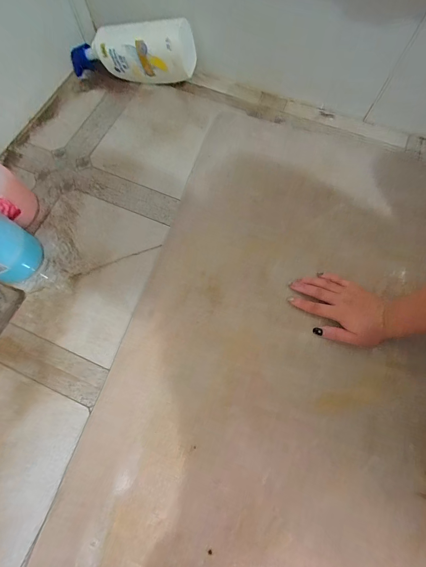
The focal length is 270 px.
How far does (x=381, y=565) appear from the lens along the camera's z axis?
1.081 feet

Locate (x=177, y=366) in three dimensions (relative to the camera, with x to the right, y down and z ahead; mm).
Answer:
(-51, 119, 393)

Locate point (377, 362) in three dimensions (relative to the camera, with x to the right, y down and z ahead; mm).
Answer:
(231, 110, 386)

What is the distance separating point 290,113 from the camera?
1.814ft

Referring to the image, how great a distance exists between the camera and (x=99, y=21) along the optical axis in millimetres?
659

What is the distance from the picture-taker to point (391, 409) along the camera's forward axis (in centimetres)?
37.3

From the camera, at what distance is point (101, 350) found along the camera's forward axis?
15.96 inches

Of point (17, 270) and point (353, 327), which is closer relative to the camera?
point (353, 327)

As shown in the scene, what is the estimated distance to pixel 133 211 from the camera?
0.482 metres

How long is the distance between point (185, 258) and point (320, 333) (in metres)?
0.239

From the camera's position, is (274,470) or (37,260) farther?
(37,260)

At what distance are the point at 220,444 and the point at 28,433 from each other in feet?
0.852

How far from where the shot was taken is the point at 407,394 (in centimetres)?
38.0

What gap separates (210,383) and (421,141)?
0.597 meters

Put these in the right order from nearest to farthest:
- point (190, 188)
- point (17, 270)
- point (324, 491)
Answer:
point (324, 491) < point (17, 270) < point (190, 188)

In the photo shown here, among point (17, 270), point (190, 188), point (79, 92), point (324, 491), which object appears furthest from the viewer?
point (79, 92)

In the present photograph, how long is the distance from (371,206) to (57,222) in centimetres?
55.5

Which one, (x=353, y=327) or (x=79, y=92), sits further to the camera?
(x=79, y=92)

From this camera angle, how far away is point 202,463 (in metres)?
0.355

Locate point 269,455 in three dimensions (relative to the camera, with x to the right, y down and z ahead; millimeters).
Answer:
(73, 222, 356)

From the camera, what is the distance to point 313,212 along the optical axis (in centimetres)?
47.3

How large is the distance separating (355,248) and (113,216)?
16.27 inches

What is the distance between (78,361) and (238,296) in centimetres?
25.6
